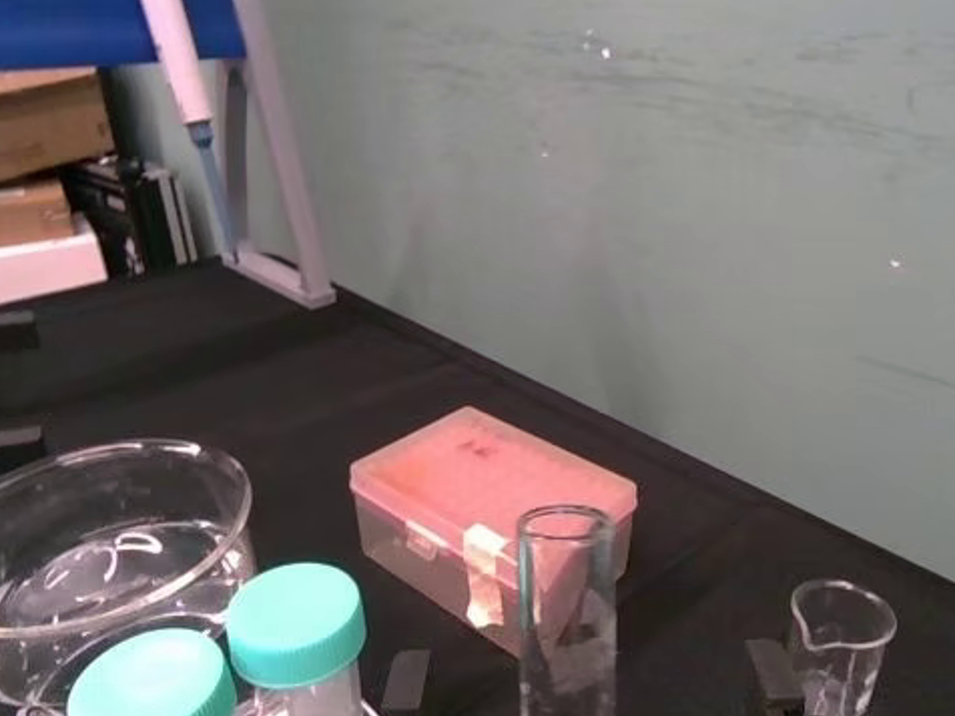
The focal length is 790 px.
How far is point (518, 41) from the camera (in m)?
0.852
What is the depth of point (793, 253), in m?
0.707
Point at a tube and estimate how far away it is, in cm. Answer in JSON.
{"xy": [566, 662], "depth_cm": 14.5}
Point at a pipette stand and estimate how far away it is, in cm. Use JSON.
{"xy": [195, 21], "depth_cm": 60.5}
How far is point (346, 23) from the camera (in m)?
1.061
